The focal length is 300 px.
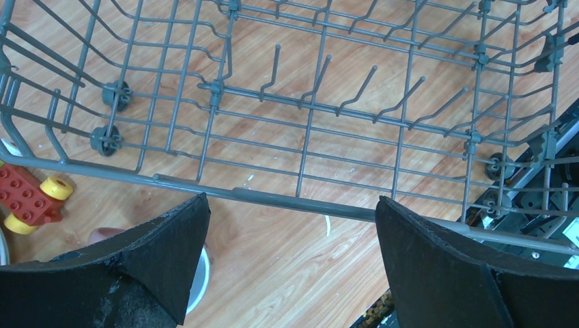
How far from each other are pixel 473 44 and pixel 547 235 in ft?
0.876

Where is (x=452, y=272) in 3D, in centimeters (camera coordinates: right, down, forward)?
(4.2, 2.8, 7.8)

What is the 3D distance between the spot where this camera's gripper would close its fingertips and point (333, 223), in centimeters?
22.2

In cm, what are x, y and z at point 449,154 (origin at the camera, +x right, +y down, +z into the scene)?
(20.1, -1.6, 38.1)

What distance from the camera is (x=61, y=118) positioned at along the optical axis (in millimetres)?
341

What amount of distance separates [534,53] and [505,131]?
14.4 centimetres

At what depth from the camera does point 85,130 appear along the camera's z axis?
34.2 centimetres

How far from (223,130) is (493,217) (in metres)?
0.364

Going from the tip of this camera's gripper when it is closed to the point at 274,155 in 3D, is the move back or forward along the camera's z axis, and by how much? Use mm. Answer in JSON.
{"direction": "forward", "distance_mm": 212}

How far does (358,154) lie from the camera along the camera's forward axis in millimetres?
372

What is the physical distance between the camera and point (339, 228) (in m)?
0.359

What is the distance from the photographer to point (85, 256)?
2.87 inches

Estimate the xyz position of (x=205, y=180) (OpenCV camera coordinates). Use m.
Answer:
(-0.106, 0.017, 0.350)

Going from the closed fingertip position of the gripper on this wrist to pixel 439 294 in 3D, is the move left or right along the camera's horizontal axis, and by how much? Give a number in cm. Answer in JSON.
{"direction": "right", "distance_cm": 4.4}

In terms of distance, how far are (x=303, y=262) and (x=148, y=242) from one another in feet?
0.934

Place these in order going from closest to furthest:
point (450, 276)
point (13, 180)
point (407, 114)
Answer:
1. point (450, 276)
2. point (13, 180)
3. point (407, 114)

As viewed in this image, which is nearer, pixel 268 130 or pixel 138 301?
pixel 138 301

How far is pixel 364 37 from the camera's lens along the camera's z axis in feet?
1.276

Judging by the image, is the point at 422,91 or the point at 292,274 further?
the point at 422,91

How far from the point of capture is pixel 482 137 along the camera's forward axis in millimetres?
373

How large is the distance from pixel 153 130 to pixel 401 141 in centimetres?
29.7

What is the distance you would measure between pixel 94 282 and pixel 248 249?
29.3 cm

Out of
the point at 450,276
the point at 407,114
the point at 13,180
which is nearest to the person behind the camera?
the point at 450,276

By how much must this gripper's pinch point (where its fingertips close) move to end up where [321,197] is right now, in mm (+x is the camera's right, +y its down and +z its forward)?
(34, 20, 212)

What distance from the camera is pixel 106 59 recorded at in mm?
340

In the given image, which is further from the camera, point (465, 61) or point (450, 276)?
point (465, 61)

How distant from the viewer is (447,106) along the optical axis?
15.39 inches
